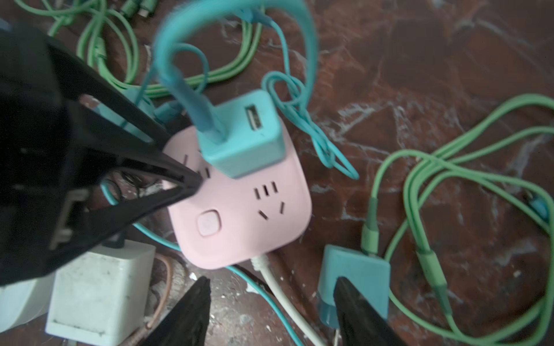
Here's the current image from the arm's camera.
Measuring in pixels up from the bottom edge of the photo, is the pink power strip at a greater height than the teal adapter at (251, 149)?
No.

If this image were a map with north pointing down, which of the pink power strip or the teal adapter would lie further north?
The pink power strip.

